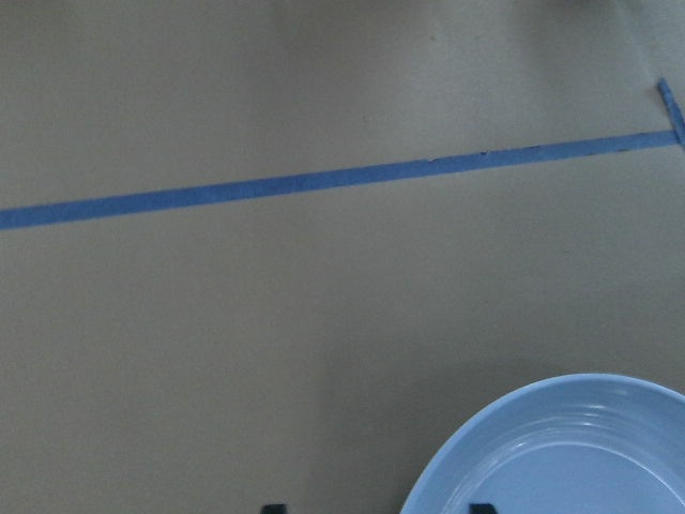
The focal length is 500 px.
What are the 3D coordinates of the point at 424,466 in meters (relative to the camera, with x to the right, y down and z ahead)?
(0.035, 0.090, 0.216)

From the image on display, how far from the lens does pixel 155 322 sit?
0.21 metres

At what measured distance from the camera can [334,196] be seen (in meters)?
0.25

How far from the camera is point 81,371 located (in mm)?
205

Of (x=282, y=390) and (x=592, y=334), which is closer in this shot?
(x=282, y=390)

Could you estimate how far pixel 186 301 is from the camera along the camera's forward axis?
220 millimetres

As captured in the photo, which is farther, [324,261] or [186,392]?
[324,261]

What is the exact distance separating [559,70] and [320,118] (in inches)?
5.91

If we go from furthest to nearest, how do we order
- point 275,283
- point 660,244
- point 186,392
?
point 660,244
point 275,283
point 186,392

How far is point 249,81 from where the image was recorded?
258 mm

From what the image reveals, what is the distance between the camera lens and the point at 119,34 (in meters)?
0.25

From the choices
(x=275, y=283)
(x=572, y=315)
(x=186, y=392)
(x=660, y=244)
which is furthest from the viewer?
(x=660, y=244)

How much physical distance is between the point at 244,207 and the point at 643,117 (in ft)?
0.79

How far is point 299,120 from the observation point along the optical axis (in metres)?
0.26

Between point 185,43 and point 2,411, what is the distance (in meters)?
0.19

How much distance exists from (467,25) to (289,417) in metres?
0.24

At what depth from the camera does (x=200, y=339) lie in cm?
21.6

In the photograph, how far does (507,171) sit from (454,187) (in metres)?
0.03

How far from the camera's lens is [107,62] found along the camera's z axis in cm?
24.8

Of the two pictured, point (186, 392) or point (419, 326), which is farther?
point (419, 326)

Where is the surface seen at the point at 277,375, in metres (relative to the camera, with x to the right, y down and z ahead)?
(-0.028, 0.050, 0.217)

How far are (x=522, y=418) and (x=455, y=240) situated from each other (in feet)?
0.29

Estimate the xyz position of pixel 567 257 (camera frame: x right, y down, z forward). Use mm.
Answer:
(117, -1, 258)
